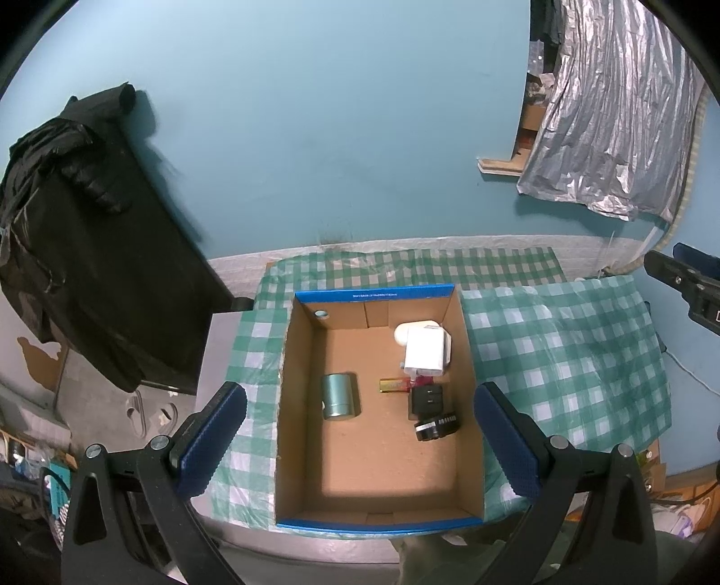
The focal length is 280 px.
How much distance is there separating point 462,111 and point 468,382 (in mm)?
635

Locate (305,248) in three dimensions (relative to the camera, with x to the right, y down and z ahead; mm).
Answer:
(-191, -196, 978)

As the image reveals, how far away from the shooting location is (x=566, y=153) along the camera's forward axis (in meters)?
0.544

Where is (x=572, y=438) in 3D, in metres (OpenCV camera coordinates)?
(0.347, 0.219, 0.306)

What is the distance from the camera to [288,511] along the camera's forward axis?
25.4 centimetres

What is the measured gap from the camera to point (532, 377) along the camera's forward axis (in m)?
0.376

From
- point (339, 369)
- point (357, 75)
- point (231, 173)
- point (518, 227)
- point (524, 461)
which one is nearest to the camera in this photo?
point (524, 461)

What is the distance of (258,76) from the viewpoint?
0.455m

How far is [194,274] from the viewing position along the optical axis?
3.002 ft

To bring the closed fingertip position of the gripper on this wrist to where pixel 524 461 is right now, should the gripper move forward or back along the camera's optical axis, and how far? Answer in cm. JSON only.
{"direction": "back", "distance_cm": 6.8}

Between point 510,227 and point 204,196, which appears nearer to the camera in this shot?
point 204,196

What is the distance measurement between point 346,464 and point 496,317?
0.345 metres

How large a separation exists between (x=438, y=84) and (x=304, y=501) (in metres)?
0.856

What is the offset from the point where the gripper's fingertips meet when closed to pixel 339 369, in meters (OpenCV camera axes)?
(-0.029, 0.069, 0.293)

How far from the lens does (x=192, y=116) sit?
0.511 meters

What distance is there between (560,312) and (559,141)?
0.497 meters

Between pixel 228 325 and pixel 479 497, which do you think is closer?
pixel 479 497

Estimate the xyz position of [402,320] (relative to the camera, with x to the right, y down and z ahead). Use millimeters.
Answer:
(71, 27, 430)

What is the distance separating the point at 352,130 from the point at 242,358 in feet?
1.928

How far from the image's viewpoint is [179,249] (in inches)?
32.39

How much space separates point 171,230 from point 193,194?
153 millimetres

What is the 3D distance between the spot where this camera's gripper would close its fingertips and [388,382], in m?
0.283

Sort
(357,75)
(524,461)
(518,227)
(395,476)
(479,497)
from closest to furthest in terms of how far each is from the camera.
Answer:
1. (524,461)
2. (479,497)
3. (395,476)
4. (357,75)
5. (518,227)

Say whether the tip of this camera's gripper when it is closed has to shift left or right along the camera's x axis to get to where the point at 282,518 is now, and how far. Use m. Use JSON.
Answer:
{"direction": "left", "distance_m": 0.084}

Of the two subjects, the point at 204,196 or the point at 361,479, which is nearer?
the point at 361,479

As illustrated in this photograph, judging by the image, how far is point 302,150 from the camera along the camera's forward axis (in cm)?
64.9

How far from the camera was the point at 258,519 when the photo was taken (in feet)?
0.981
